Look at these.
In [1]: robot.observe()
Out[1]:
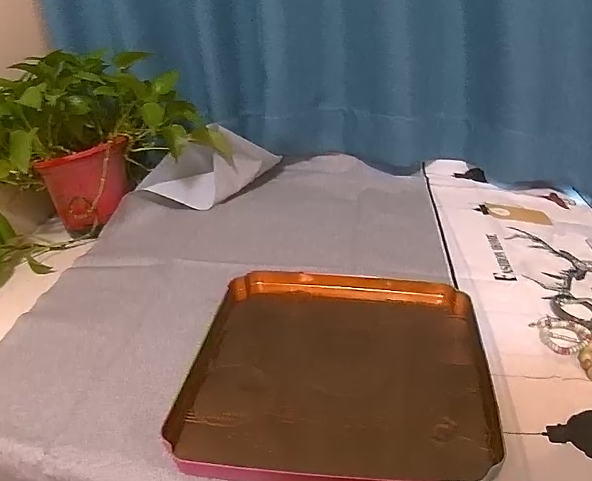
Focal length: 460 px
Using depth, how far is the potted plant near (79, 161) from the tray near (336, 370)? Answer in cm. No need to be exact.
47
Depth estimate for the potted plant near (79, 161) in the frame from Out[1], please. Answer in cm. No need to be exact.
60
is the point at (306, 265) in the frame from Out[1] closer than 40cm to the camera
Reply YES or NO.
NO
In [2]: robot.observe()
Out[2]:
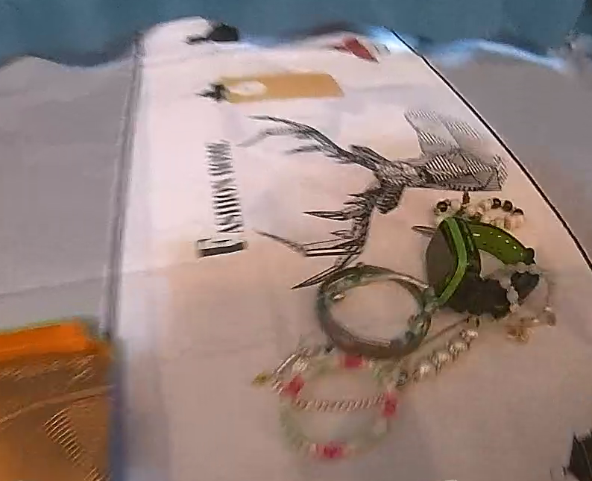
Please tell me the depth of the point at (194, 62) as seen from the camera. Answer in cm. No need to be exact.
47
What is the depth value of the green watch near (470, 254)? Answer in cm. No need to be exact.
23
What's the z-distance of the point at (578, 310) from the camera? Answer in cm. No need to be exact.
25
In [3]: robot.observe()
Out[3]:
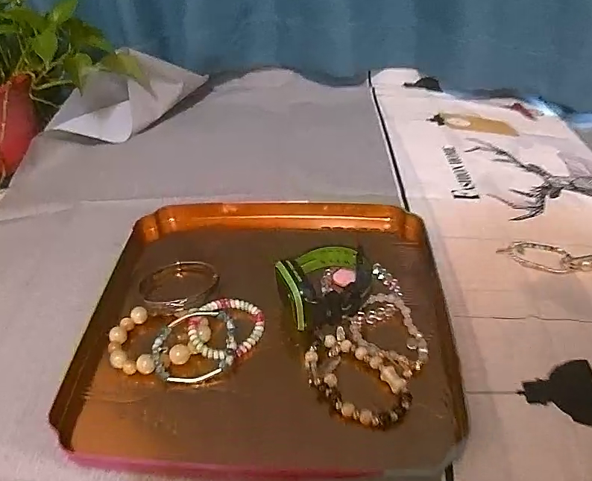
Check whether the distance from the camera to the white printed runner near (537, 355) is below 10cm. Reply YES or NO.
NO
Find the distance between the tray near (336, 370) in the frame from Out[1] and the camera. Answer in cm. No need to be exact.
38
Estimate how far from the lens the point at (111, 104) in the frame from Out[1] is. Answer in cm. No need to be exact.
65
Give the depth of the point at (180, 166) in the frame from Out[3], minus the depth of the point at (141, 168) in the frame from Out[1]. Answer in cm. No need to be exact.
-19
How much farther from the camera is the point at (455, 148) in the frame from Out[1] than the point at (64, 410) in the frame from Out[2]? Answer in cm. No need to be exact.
63
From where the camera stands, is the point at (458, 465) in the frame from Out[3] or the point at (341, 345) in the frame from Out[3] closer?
point at (458, 465) in the frame from Out[3]
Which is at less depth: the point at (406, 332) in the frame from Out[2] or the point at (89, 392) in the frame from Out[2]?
point at (89, 392) in the frame from Out[2]
